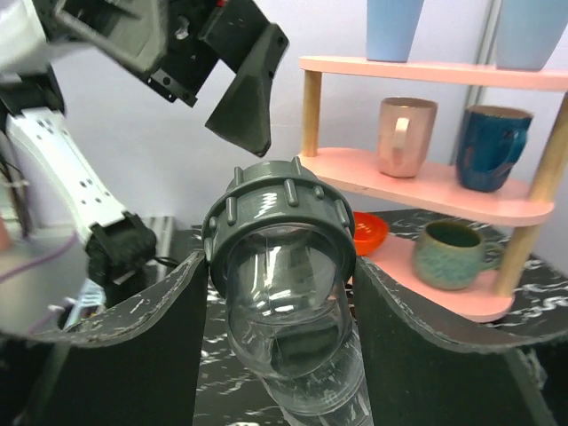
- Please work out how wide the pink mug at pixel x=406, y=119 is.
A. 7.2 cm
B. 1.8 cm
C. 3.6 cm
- A
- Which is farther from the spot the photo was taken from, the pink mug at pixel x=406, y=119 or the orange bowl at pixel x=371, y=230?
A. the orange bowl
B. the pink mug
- A
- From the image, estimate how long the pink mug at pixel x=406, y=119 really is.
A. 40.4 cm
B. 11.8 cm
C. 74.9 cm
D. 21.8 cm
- B
